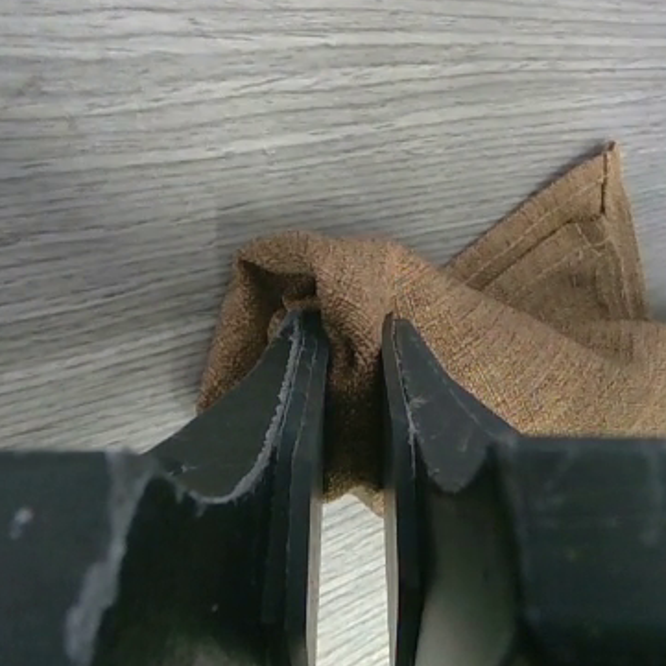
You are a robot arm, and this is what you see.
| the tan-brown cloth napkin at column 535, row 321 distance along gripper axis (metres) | 0.02 |
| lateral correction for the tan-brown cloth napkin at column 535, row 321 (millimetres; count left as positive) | -47 |
